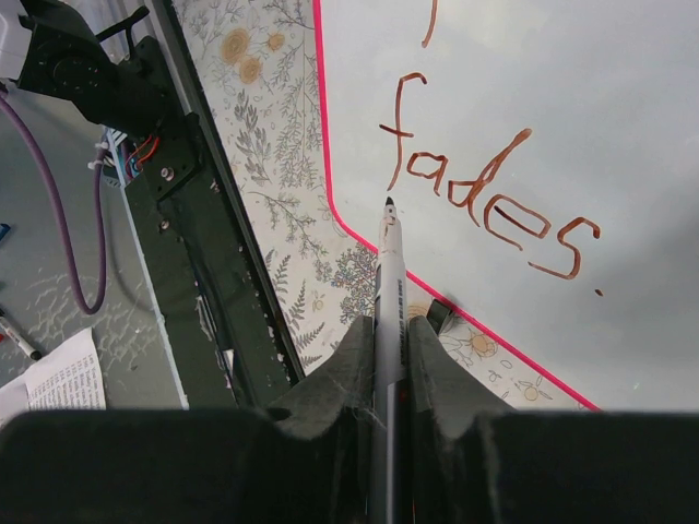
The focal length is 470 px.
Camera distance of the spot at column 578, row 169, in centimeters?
19.8 centimeters.
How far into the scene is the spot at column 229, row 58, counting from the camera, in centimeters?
51.2 centimeters.
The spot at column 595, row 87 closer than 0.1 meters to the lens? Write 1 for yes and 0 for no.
0
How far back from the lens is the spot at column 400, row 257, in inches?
6.2 inches.
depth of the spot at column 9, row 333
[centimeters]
63.6 centimeters.
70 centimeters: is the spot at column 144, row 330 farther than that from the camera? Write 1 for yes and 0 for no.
0
